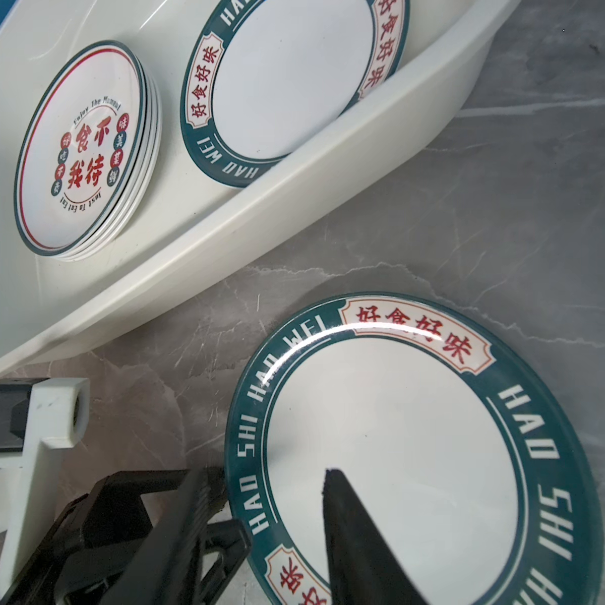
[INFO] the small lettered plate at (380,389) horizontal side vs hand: Right
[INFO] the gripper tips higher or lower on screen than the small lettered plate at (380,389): Lower
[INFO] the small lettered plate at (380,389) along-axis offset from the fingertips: 0.088 m
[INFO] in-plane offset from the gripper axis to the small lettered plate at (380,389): 0.069 m right / 0.046 m down
